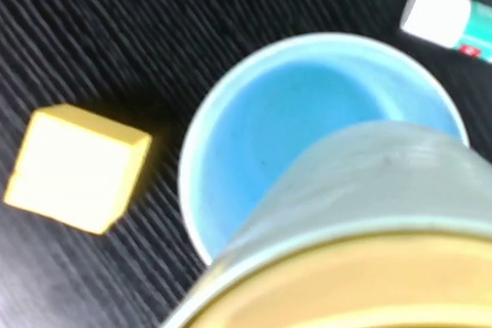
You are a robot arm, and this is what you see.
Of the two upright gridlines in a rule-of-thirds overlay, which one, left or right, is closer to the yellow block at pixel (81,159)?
Left
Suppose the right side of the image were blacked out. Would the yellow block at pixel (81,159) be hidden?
No
